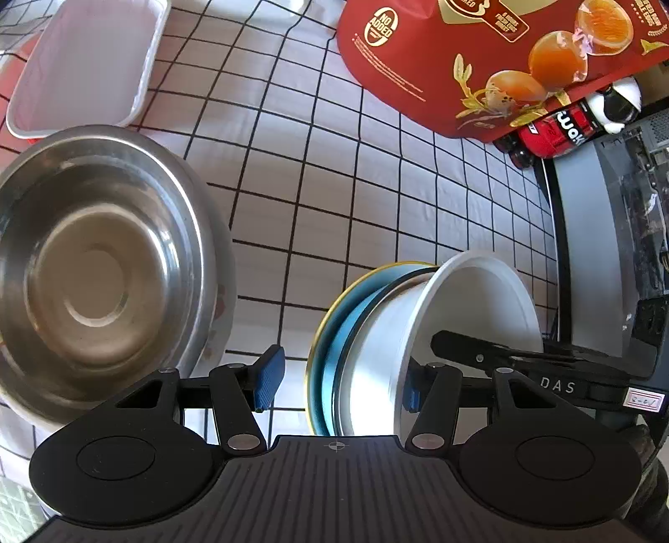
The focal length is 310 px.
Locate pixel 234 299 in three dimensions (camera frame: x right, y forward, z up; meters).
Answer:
(-0.057, 0.173, -0.014)

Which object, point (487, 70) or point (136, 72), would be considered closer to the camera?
point (136, 72)

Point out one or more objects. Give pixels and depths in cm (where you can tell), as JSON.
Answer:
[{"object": "steel bowl", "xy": [92, 267], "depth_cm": 16.5}, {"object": "white bowl", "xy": [473, 301], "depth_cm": 18.6}, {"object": "blue plate", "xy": [351, 321]}, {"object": "checked tabletop", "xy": [335, 188], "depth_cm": 25.9}]

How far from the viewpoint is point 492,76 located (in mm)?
224

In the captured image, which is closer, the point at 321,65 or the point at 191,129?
the point at 191,129

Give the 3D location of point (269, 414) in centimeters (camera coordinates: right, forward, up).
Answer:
(-4.7, 21.0, -10.3)

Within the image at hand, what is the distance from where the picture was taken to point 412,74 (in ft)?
0.81

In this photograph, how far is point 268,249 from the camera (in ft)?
0.75

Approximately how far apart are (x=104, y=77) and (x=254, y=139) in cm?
16.4

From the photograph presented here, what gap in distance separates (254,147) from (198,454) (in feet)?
0.76

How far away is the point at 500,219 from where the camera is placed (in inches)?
13.91

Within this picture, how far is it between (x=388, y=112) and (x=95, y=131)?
277mm

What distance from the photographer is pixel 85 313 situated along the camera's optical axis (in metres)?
0.16

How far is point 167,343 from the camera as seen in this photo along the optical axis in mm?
169

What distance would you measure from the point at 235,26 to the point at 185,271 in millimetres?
266

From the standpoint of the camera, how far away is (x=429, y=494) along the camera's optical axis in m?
0.04

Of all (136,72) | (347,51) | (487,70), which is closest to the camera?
(136,72)

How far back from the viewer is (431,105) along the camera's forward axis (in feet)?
0.92
